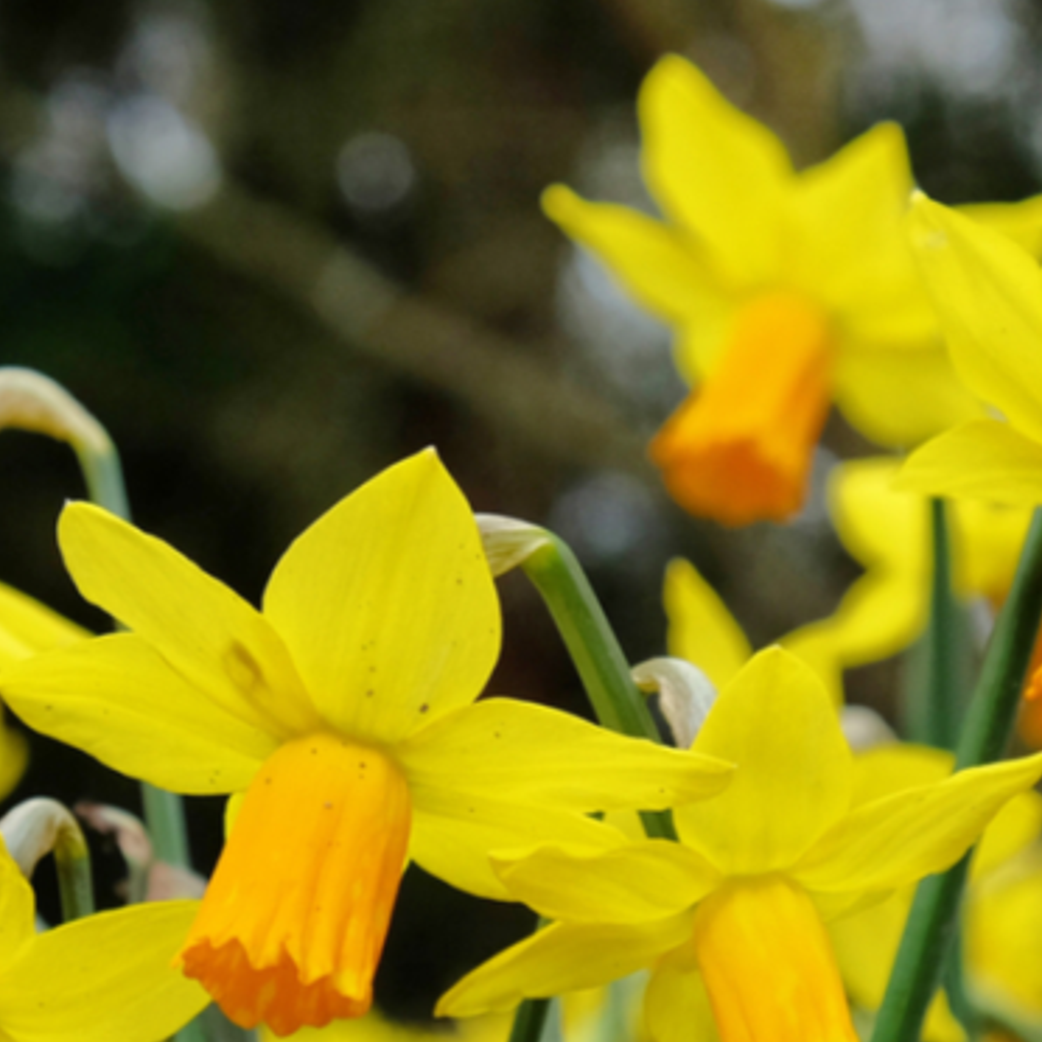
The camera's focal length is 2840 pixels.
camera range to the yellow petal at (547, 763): 0.247 meters.
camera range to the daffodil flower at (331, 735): 0.257 meters.
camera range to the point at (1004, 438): 0.270 meters.
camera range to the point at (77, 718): 0.249 meters.
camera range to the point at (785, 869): 0.258 meters.
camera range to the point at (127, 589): 0.244 meters.
